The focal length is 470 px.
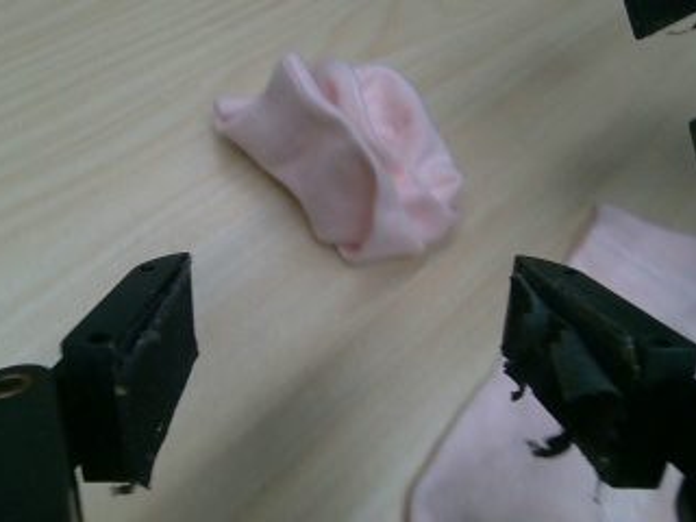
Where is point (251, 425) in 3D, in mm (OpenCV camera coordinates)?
(-30, 50, 141)

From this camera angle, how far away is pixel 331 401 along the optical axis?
0.150 metres

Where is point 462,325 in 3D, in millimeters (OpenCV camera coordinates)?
(40, 23, 171)

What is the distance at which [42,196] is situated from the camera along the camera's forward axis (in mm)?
157

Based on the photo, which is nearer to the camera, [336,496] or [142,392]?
[142,392]

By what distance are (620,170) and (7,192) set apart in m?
0.252

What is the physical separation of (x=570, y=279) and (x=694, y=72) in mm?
252

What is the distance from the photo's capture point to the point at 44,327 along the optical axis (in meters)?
0.139

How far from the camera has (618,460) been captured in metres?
0.073

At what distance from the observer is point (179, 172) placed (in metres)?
0.173

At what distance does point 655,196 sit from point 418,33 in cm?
13.3

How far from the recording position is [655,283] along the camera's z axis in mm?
191

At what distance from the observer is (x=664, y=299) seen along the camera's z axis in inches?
7.43

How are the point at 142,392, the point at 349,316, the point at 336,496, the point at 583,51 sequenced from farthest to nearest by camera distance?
the point at 583,51 → the point at 349,316 → the point at 336,496 → the point at 142,392

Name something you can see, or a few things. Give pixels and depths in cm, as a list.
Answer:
- crumpled sock (359, 153): 14.3 cm
- flat sock (675, 283): 19.2 cm

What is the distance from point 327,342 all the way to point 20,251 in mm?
107

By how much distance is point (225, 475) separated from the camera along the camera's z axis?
13.4 cm

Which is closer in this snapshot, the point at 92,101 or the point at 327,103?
the point at 327,103
